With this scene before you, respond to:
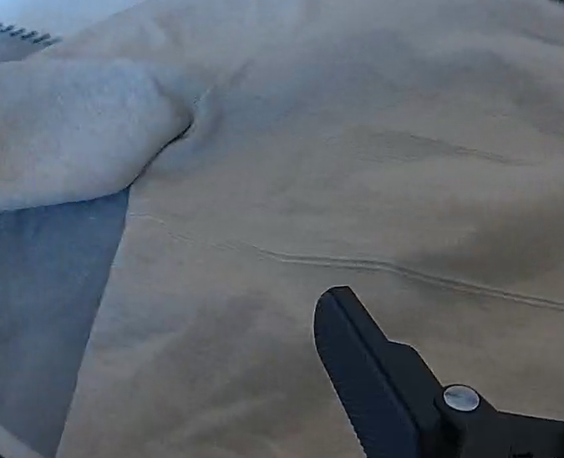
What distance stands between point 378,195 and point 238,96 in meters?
0.101

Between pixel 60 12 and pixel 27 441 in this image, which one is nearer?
pixel 27 441

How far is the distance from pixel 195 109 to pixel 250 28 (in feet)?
0.280

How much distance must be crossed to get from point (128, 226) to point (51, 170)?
6.2 cm

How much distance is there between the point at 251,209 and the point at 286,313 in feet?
0.189

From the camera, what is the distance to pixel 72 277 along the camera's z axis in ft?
0.841

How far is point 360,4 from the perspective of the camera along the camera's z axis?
338 mm

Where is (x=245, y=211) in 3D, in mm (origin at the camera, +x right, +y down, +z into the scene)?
(-19, -9, 260)

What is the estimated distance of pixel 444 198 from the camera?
266 mm

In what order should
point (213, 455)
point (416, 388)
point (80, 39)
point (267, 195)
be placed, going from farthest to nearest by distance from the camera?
1. point (80, 39)
2. point (267, 195)
3. point (213, 455)
4. point (416, 388)

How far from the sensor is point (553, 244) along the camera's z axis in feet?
0.835

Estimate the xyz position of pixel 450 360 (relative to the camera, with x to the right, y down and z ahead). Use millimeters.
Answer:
(82, 63, 231)

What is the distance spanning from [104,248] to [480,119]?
0.756 ft

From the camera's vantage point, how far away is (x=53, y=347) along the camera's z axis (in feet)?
0.784

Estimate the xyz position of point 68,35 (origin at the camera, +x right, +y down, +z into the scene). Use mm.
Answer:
(-155, -143, 336)

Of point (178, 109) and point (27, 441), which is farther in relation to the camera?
point (178, 109)

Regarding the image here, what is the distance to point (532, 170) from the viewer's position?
274 mm

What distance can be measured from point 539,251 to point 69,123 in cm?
27.5

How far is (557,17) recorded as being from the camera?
13.37 inches

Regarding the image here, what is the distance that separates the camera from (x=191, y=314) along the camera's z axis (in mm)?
233

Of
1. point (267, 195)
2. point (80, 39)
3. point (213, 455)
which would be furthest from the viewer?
point (80, 39)

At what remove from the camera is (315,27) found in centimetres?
32.6

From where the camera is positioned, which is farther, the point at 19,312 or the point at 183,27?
the point at 183,27
